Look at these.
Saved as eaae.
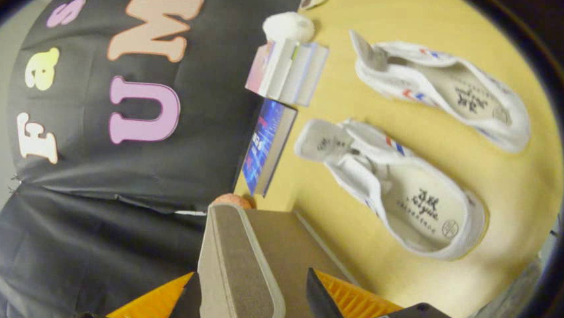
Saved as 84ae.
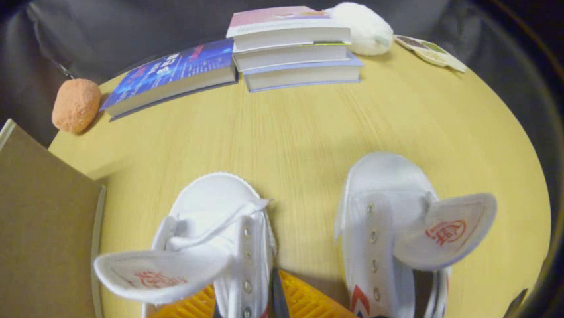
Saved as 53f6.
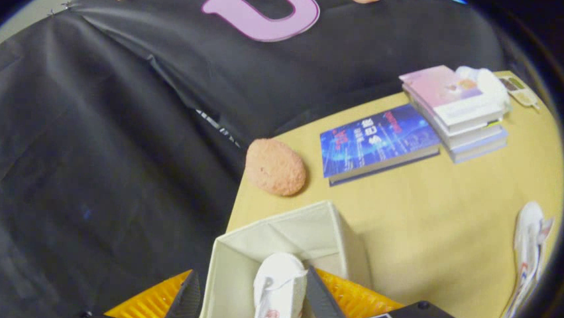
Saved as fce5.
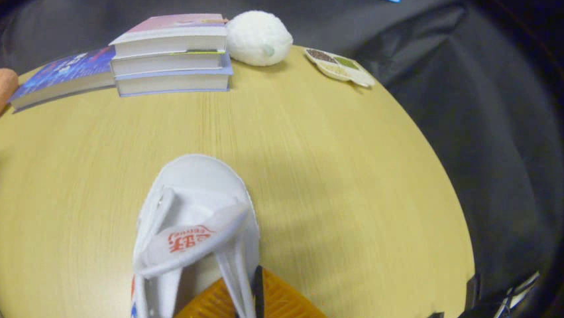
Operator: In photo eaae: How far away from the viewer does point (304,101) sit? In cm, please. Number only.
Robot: 46.9
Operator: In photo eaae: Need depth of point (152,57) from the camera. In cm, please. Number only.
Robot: 65.1
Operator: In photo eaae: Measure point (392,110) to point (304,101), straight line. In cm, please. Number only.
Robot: 23.3
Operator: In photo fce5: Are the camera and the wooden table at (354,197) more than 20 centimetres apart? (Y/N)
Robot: Y
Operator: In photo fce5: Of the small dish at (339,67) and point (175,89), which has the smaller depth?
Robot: point (175,89)
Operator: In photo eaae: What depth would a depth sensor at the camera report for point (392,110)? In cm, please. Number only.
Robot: 26.9
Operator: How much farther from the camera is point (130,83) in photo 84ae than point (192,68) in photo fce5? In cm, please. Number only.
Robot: 6.6
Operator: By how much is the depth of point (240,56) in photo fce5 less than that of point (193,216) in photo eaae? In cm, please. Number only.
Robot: 59.3
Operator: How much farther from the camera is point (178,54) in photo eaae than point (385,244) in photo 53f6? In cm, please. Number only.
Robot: 36.9
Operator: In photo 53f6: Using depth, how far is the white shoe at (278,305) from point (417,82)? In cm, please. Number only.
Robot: 60.0
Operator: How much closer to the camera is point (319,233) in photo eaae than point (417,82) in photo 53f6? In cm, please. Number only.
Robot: 9.3
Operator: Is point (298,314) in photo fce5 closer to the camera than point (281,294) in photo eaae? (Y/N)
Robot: Y
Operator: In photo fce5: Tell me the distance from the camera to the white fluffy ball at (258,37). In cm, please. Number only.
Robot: 31.6
